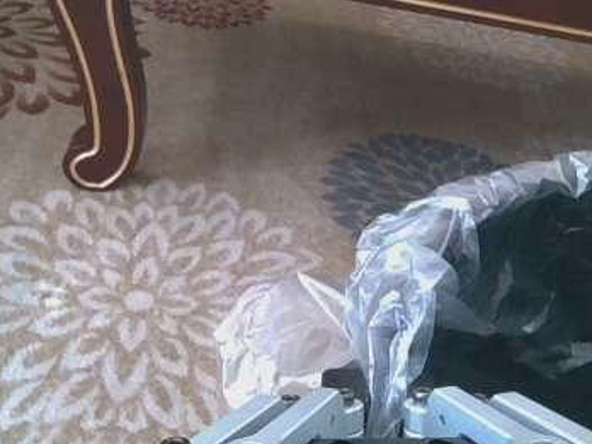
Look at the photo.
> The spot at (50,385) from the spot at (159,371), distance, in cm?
9.7 centimeters
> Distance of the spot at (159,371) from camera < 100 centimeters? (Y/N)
Y
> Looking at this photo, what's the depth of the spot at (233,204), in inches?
34.1 inches
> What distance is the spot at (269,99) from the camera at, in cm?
108.5 centimeters
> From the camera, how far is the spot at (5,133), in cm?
90.0 centimeters
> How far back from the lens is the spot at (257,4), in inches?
53.8 inches
